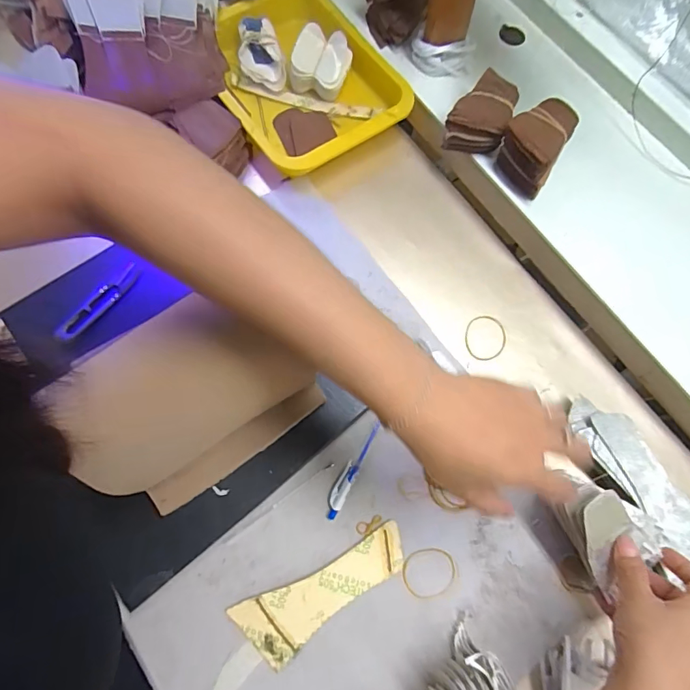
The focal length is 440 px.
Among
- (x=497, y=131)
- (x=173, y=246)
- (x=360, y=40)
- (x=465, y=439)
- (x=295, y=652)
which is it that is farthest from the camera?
(x=360, y=40)

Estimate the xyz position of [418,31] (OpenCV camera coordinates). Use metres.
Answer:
(0.089, -0.380, 0.531)

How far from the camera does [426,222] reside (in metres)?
0.514

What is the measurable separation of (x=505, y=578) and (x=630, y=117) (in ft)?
1.775

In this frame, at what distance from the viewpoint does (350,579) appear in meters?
0.390

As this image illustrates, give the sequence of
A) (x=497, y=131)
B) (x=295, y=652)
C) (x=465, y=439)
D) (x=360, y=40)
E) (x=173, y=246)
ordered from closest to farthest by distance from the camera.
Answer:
(x=173, y=246) < (x=465, y=439) < (x=295, y=652) < (x=497, y=131) < (x=360, y=40)

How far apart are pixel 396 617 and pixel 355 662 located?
0.049 metres

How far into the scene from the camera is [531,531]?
418 millimetres

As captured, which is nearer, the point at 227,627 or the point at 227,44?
the point at 227,627

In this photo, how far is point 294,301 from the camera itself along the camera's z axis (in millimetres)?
230

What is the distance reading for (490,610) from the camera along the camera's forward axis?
39.2 cm

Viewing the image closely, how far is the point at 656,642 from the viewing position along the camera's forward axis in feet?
0.958

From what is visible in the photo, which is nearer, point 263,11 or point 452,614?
point 452,614

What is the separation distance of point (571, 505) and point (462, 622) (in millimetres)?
143

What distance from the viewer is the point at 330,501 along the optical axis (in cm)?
40.9

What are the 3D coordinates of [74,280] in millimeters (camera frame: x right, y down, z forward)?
(-271, -65, 438)

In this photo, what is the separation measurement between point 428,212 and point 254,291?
1.154ft

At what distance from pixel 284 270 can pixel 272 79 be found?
1.408 ft

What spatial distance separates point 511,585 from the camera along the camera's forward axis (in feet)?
1.312

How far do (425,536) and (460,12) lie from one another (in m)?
0.561

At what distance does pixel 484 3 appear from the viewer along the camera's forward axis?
1.917 ft

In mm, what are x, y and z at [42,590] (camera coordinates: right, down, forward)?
(-154, 125, 223)

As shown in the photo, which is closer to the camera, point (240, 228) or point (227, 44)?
point (240, 228)
